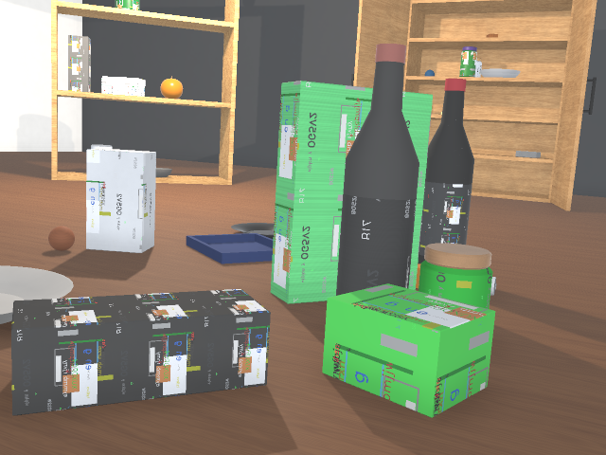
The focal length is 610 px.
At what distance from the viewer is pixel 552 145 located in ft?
8.476

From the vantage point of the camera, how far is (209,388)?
1.592ft

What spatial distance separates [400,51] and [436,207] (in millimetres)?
338

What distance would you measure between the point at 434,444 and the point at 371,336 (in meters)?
0.102

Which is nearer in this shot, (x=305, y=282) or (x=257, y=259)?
(x=305, y=282)

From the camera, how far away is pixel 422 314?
0.495m

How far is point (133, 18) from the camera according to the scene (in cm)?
218.4

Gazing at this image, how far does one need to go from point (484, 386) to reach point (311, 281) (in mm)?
285

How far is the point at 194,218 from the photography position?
55.63 inches

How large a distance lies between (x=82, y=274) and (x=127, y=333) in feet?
1.383

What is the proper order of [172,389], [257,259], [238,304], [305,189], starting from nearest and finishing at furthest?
[172,389]
[238,304]
[305,189]
[257,259]

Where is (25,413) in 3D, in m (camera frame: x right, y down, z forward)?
(-0.197, 0.132, 0.430)

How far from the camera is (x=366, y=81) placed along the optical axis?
240.8 cm

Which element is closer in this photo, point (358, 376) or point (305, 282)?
point (358, 376)

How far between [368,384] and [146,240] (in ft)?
2.004

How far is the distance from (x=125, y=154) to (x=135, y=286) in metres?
0.275

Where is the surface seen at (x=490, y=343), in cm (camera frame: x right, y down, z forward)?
(16.0, 9.9, 52.0)

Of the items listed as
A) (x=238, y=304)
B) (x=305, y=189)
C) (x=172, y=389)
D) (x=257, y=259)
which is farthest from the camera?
(x=257, y=259)

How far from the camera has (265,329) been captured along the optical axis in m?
0.497

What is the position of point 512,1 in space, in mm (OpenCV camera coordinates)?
(827, -891, 2395)

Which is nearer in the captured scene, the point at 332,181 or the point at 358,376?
the point at 358,376

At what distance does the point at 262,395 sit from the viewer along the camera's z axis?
0.486 m

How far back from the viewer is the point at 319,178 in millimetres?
741
